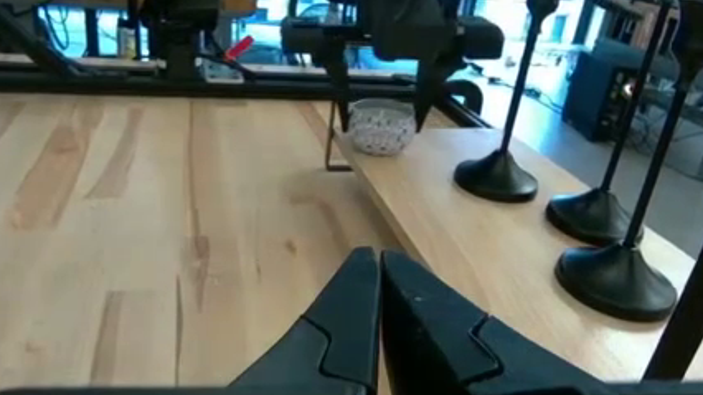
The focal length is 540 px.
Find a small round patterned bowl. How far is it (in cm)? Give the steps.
Position in the image: (380, 116)
Edges: (350, 125), (415, 129)
Size in the image = √((415 − 350)² + (129 − 125)²) = 65 px
Actual size ≈ 5.6 cm
Depth = focal length × actual size ÷ size in the image = 540 × 5.6 ÷ 65 = 46.5 cm
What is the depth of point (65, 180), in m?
0.474
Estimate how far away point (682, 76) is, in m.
0.274
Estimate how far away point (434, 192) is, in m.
0.420
